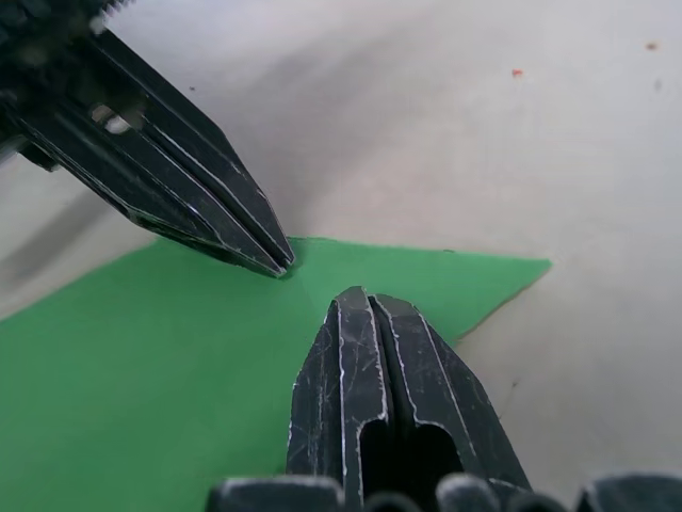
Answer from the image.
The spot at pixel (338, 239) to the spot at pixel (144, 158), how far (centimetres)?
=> About 6 centimetres.
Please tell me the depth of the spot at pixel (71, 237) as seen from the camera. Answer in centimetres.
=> About 16 centimetres.
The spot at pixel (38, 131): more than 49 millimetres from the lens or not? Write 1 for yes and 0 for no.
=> 1
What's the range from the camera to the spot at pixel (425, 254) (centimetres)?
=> About 13 centimetres.
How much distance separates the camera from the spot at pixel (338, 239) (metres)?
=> About 0.14 metres.
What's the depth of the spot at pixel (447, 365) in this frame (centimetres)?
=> About 7 centimetres.
